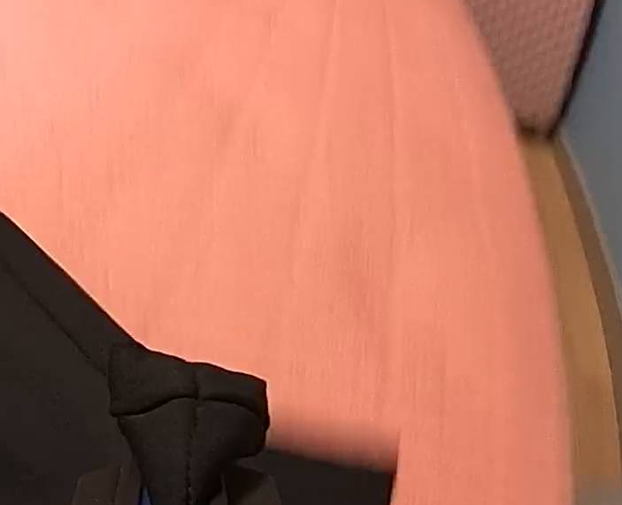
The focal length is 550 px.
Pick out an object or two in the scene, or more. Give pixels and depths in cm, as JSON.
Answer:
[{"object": "pants", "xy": [186, 417], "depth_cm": 10.1}, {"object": "sheet", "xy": [219, 108], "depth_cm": 50.5}]

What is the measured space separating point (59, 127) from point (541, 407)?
464mm

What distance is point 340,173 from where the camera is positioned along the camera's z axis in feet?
1.496

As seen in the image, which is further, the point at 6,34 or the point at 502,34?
the point at 502,34

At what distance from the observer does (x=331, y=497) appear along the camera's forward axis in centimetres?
27.0

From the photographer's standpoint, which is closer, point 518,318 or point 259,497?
point 259,497

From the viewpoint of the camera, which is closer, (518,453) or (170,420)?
(170,420)

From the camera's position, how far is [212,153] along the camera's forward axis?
0.453 metres

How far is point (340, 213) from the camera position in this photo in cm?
42.1

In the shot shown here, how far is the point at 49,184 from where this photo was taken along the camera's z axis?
0.406m

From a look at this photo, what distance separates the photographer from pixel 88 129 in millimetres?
462

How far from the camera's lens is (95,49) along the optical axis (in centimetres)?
57.5

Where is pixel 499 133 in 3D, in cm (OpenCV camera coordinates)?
(20.4, -12.5, 54.5)

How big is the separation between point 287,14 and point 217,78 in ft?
0.689

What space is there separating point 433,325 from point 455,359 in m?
0.029

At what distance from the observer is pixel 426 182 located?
46.6 cm

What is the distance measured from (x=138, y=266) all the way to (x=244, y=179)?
0.122 m

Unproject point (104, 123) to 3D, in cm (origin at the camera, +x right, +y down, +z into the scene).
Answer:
(-18.7, -12.4, 47.1)
